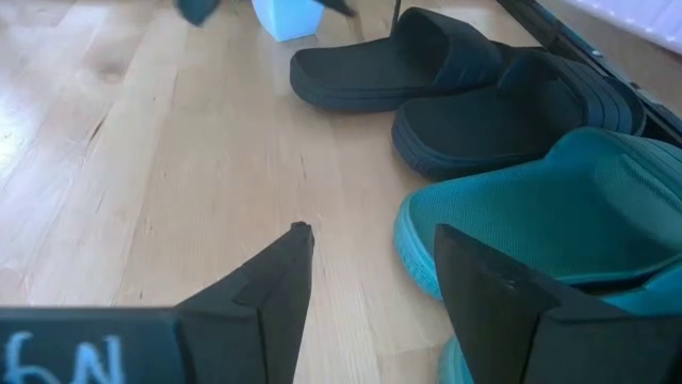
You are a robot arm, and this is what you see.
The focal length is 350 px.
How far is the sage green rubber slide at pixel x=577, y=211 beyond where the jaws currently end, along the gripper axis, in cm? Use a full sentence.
Only counting the approach direction, the sage green rubber slide at pixel x=577, y=211 is forward of the fingertip plane by 11 cm.
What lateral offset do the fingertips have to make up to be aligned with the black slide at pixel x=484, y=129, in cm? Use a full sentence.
Compared with the fingertips, the black slide at pixel x=484, y=129 sits off to the side by 10 cm to the right.
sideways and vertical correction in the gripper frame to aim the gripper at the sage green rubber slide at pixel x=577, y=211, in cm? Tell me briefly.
It's 15 cm to the right and 4 cm down.
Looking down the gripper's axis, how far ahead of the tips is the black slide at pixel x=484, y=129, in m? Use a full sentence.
The forward offset of the black slide at pixel x=484, y=129 from the gripper's fingertips along the tool axis is 0.17 m.
